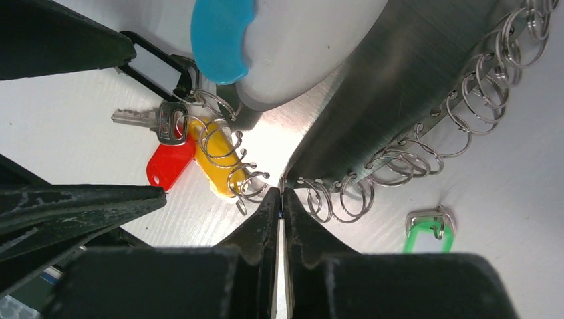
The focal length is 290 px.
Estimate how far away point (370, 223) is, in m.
0.16
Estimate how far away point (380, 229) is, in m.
0.16
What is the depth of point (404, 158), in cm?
14.3
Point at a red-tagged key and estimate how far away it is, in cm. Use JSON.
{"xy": [171, 159], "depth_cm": 16.8}
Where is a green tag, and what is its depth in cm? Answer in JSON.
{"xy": [422, 242], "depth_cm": 15.5}
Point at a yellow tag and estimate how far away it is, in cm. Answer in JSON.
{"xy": [220, 146], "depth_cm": 16.0}
